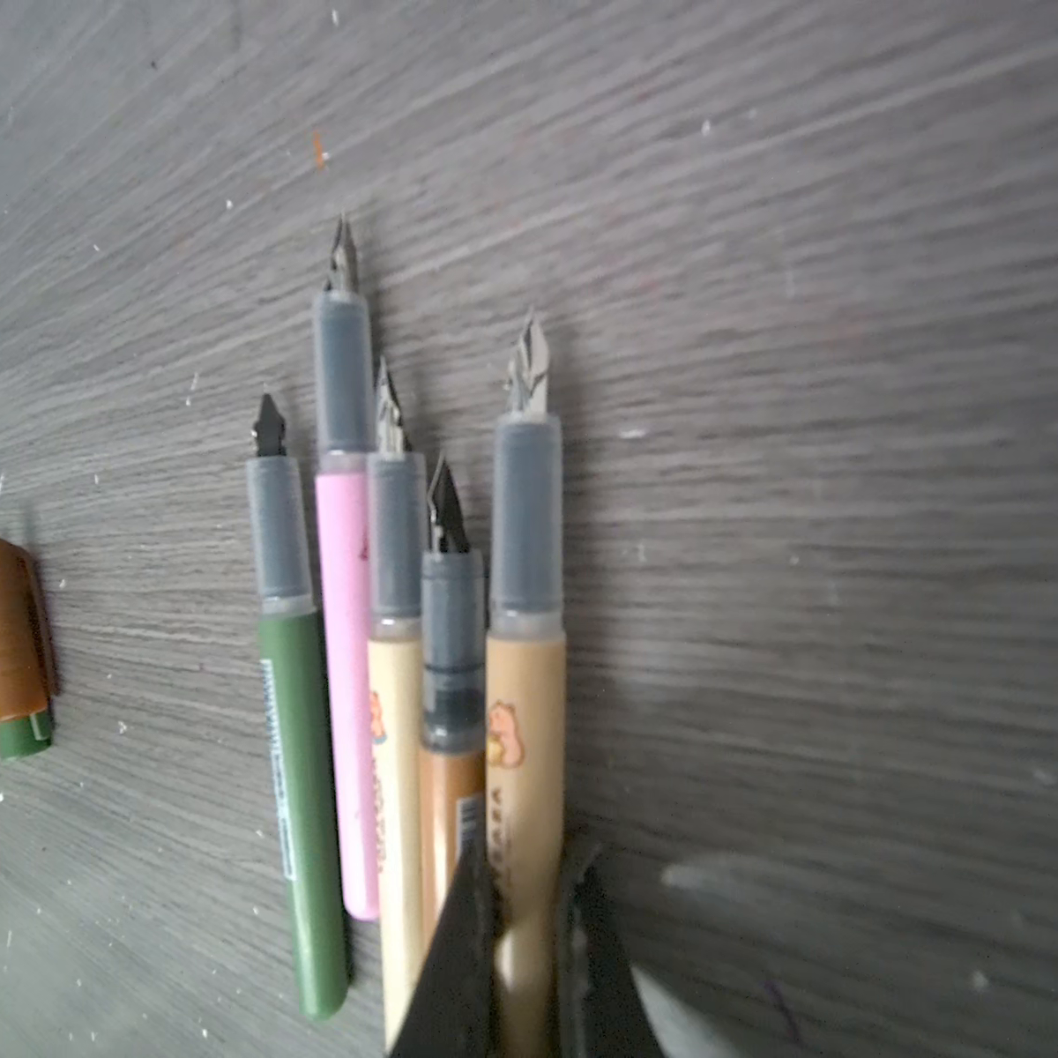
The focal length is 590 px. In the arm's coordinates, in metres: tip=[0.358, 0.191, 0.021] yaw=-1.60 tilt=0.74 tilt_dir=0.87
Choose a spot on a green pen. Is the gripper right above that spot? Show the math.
Green pen: at (292, 648)
Where the gripper would land: (547, 851)
Gap right in the image: about -0.054 m
Gap up in the image: about 0.027 m
Image right, in the arm's axes = (cos(yaw), sin(yaw)) = (cos(-1.60), sin(-1.60)) = (-0.029, -1.000)
Image up, in the arm's axes = (-sin(yaw), cos(yaw)) = (1.000, -0.029)
Move = gap right * image right + gap up * image up = -0.054 * (-0.029, -1.000) + 0.027 * (1.000, -0.029) = (0.029, 0.053) m
Target = tip + move = (0.358, 0.191) + (0.029, 0.053) = (0.387, 0.244) m
Length of the move = sqrt(0.029^2 + 0.053^2) = 0.060 m
Lined up (within 0.02 m)? 0.060 >= 0.02, so no
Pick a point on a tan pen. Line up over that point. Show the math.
Tan pen: at (527, 633)
Where the gripper would land: (547, 851)
Gap right in the image: about 0.006 m (measured in the arm's xy plane; from this camera angle, the point appears left of the landing spot)
Gap up in the image: about 0.037 m
Image right, in the arm's axes = (cos(yaw), sin(yaw)) = (cos(-1.60), sin(-1.60)) = (-0.029, -1.000)
Image up, in the arm's axes = (-sin(yaw), cos(yaw)) = (1.000, -0.029)
Move = gap right * image right + gap up * image up = 0.006 * (-0.029, -1.000) + 0.037 * (1.000, -0.029) = (0.037, -0.007) m
Target = tip + move = (0.358, 0.191) + (0.037, -0.007) = (0.395, 0.184) m
Length of the move = sqrt(0.037^2 + (-0.007)^2) = 0.038 m
Lined up already (within 0.02 m)? 0.038 >= 0.02, so no
